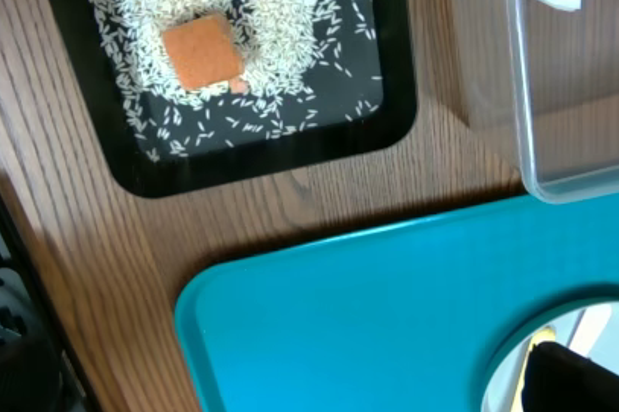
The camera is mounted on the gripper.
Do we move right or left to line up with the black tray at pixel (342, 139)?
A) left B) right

B)

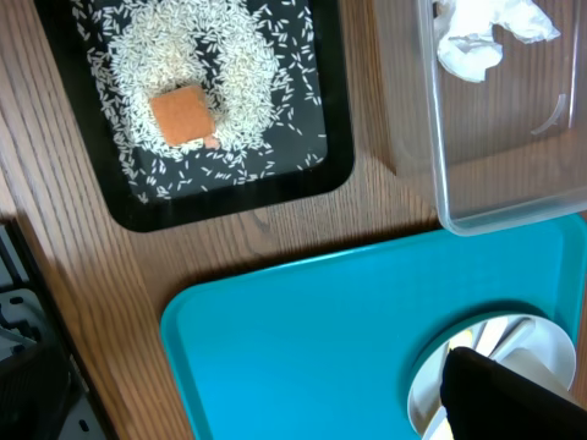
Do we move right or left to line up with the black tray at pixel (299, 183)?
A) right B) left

A)

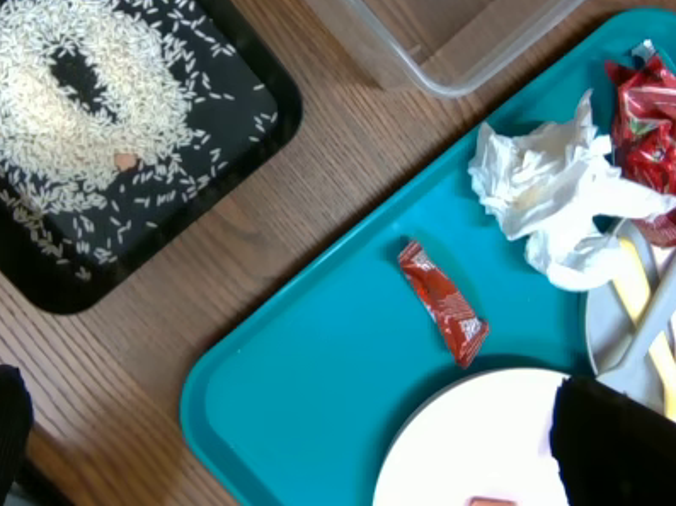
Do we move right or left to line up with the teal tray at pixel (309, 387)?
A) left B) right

B)

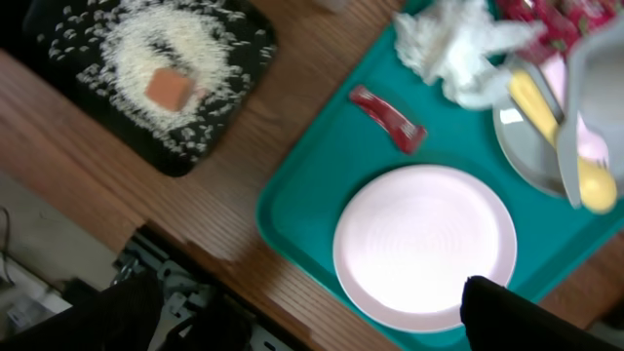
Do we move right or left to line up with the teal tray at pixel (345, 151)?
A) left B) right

B)

